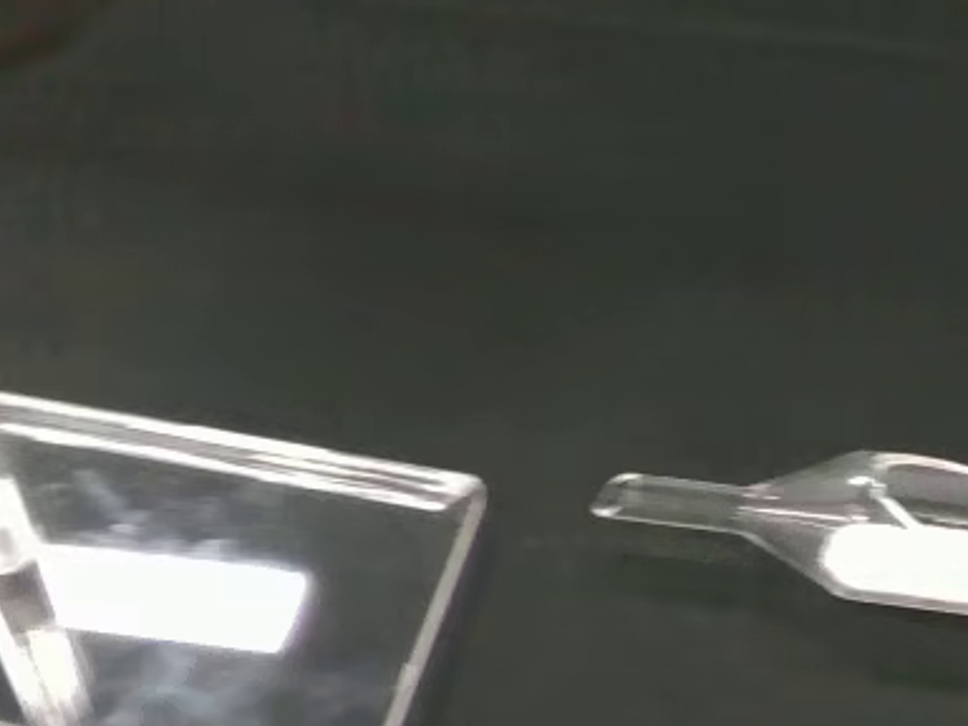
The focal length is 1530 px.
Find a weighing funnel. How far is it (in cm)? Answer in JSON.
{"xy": [901, 533], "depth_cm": 35.8}
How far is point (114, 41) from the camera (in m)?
0.52
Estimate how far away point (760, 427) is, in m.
0.40
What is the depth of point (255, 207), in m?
0.46
